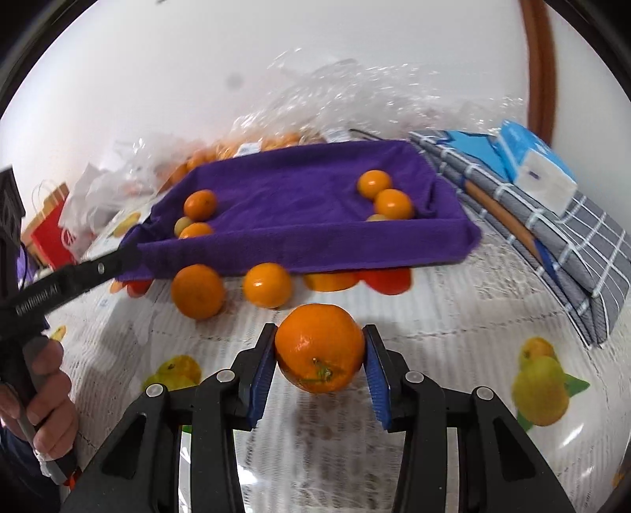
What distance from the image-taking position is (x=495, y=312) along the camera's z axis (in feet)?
0.447

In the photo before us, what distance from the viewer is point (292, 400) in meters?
0.119

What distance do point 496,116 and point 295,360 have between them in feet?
1.907

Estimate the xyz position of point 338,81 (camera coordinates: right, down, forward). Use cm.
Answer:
(3.5, -35.1, 35.5)

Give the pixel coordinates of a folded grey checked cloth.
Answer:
(572, 245)

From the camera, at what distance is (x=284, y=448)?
0.325 ft

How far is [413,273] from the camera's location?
173 millimetres

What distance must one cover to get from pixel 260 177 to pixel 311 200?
0.117 metres

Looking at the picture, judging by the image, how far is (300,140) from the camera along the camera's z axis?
0.374m

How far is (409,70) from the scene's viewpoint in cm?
33.4

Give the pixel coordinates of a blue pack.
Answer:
(532, 166)

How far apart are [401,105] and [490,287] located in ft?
1.232

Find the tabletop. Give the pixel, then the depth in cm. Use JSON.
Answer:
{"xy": [454, 324], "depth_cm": 13.8}

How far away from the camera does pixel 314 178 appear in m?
0.295

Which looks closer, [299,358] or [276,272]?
[299,358]

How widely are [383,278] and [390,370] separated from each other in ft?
0.328

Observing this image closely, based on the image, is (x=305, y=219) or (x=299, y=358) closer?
(x=299, y=358)

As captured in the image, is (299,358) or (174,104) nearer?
(299,358)

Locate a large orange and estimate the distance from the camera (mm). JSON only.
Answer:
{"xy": [320, 357], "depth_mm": 91}

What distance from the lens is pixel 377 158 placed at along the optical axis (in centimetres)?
28.9

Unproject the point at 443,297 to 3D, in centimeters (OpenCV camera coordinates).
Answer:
(8.6, 2.0, 15.4)
